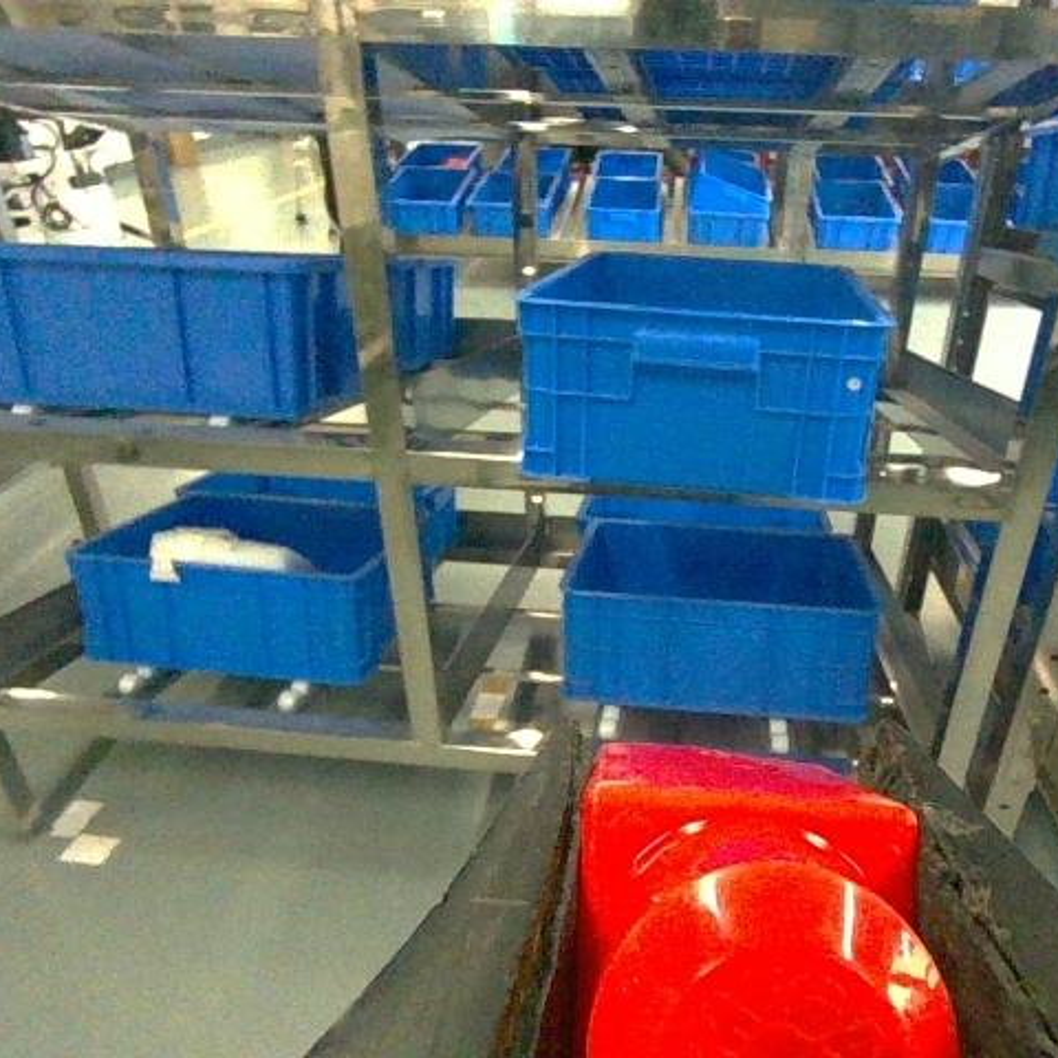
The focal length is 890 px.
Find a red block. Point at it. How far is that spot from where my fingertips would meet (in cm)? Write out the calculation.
Where the fingertips would meet: at (716, 751), depth ~ 10.1 cm
Red block: at (750, 935), depth ~ 6.4 cm
Ahead = object depth - fingertip depth = 6.4 - 10.1 = -3.7 cm
Right of the fingertips ~ -0.1 cm
Down from the fingertips ~ 0.5 cm
Distance = sqrt(ahead**2 + right**2 + down**2) = sqrt((-3.7)**2 + (-0.1)**2 + 0.5**2) = 3.7 cm
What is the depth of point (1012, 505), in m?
0.878
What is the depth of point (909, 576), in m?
1.702
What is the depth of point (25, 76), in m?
1.018
